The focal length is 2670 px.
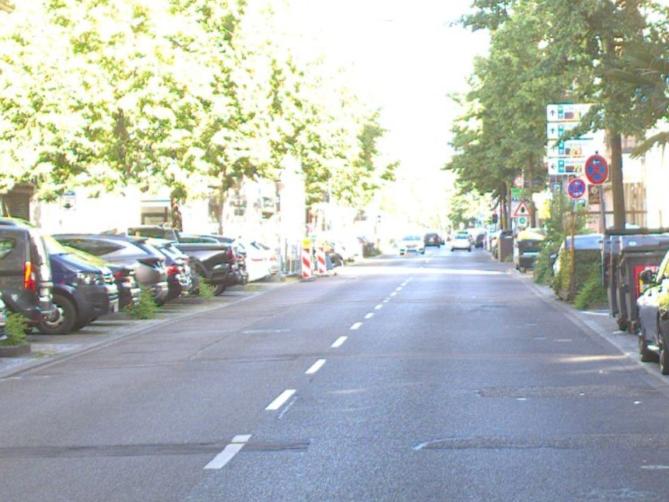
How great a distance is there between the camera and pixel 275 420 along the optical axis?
21.3 meters

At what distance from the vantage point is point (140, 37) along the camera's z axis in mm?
62388

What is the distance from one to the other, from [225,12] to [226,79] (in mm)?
1694

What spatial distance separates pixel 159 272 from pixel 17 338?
11777 mm

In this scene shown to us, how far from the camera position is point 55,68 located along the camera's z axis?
51.3 metres

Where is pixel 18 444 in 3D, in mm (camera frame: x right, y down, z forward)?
(-2314, 1411, 19688)

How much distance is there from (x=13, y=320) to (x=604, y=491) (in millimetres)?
20038

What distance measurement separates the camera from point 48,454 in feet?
60.7

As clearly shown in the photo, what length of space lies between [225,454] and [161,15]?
152 feet

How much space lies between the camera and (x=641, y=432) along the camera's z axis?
63.4 ft

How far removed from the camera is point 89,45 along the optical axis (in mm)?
62232

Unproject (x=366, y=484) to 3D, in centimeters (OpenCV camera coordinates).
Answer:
(19, 138, 1582)

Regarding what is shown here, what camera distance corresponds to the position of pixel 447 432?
19.6 metres

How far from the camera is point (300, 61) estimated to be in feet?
237

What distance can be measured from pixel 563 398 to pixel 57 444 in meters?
5.88

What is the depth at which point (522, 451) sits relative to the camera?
59.4ft

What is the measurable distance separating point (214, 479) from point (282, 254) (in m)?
62.8

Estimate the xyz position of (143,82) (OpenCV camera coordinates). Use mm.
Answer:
(-4489, -3940, 63091)
